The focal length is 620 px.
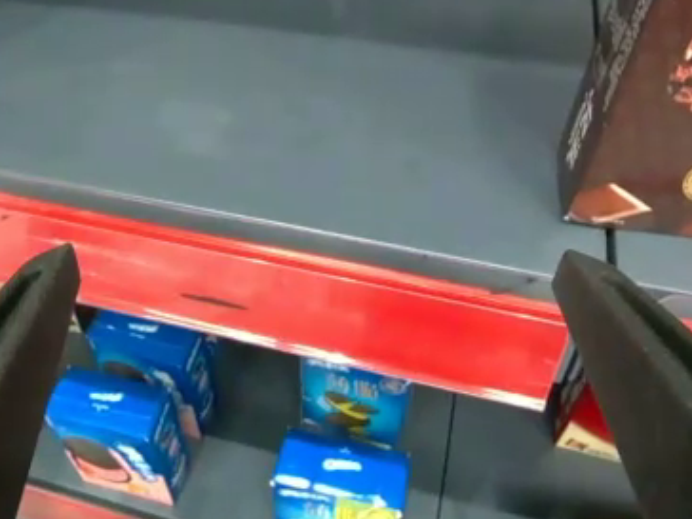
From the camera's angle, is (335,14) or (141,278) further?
(335,14)

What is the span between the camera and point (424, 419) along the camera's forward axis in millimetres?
611

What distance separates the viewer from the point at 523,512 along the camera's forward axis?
55.7 cm

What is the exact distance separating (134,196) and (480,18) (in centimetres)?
20.7

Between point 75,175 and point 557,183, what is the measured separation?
7.52 inches

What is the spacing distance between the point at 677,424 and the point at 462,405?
551mm

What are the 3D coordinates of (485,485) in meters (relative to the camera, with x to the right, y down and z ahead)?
(0.126, 0.207, 0.571)

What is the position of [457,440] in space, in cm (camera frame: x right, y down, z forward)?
(10.4, 17.3, 59.8)

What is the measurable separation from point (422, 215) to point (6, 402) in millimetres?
175

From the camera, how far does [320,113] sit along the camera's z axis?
0.278 m

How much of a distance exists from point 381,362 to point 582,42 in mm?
196

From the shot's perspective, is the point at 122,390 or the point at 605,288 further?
the point at 122,390

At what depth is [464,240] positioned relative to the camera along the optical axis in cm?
22.8

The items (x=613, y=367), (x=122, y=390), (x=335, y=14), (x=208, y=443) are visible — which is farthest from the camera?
(x=208, y=443)

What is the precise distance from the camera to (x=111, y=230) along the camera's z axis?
232 millimetres

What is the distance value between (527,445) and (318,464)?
0.784 ft

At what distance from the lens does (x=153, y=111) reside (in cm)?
27.5

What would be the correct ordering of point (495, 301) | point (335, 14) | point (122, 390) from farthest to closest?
point (122, 390), point (335, 14), point (495, 301)

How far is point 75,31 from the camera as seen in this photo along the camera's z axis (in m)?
0.320

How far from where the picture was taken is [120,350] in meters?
0.490

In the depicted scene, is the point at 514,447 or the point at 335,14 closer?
the point at 335,14

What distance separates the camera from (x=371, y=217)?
0.768 ft

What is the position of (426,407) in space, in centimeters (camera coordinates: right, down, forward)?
(7.8, 14.7, 61.9)
